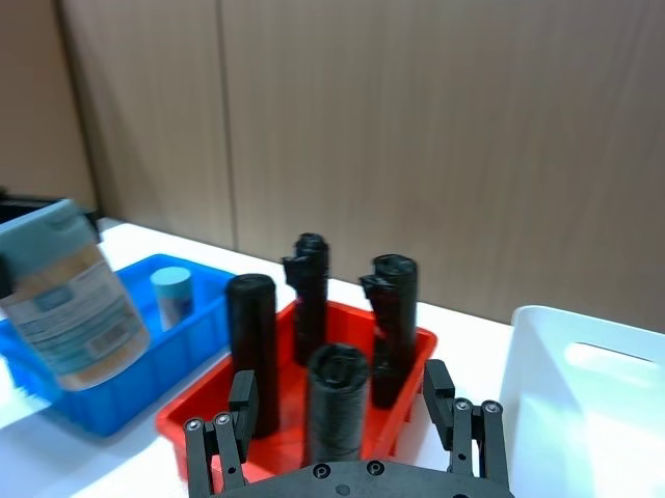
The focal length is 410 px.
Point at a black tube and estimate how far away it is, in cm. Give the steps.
Pixel: (250, 293)
Opposite edges: (232, 356), (277, 355)
Span in pixels = sqrt((277 - 232)**2 + (356 - 355)**2) = 45 px
Real span ~ 3.9 cm
Distance = focal length * real span / span in pixels = 410 * 3.9 / 45 = 35.5 cm
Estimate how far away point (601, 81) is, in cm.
44.8
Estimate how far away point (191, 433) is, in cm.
13.2
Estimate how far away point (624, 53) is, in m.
0.432
